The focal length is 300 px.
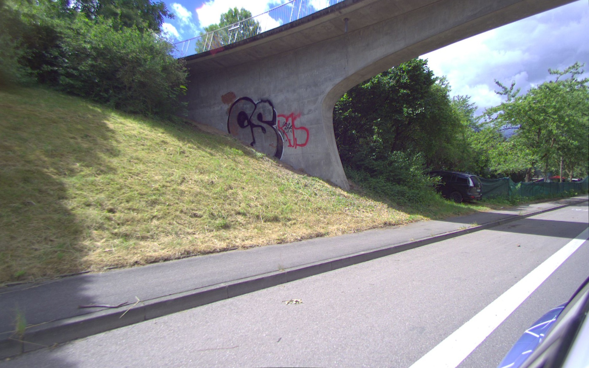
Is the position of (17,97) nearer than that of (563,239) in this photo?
No

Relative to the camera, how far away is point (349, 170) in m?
16.7

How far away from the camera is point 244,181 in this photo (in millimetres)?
9843

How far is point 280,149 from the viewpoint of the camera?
15.9 meters

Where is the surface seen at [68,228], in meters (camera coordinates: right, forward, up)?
(-3.67, 5.03, -0.77)

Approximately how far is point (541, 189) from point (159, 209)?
26007 mm

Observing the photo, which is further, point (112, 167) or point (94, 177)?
point (112, 167)

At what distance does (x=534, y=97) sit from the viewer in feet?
69.0

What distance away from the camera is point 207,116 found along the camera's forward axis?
741 inches

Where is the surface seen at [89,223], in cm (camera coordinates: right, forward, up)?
(-347, 526, -72)

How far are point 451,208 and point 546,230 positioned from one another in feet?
12.2

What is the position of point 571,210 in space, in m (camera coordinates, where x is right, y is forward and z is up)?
(14.59, 15.79, -1.49)

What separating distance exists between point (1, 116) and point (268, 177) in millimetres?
7687

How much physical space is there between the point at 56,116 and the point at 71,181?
3.87 m

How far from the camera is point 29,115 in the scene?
8.10m

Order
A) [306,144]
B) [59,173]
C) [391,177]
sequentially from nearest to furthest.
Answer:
[59,173]
[306,144]
[391,177]

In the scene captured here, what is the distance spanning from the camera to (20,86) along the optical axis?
35.6 feet

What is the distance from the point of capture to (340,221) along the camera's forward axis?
879 cm

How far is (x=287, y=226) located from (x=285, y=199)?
1.78m

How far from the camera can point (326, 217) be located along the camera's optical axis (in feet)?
29.2

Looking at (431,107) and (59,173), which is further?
(431,107)

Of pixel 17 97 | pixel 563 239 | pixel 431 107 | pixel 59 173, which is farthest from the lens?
pixel 431 107

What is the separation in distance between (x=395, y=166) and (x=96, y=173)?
13497mm
